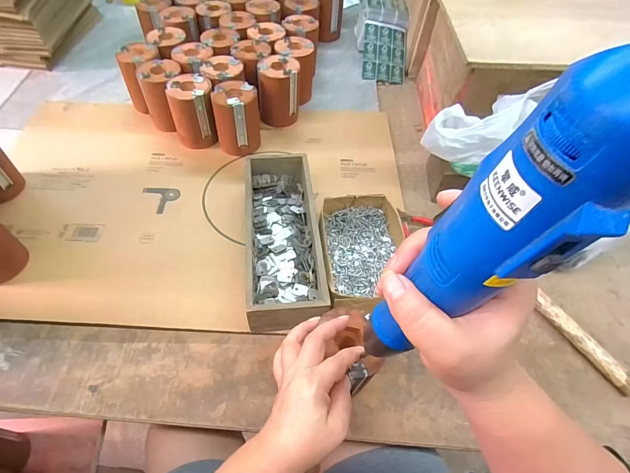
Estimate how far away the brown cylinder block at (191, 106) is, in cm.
63.4
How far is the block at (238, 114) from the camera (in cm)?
62.3
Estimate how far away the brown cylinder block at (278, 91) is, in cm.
67.1
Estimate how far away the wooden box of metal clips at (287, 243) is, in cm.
50.3
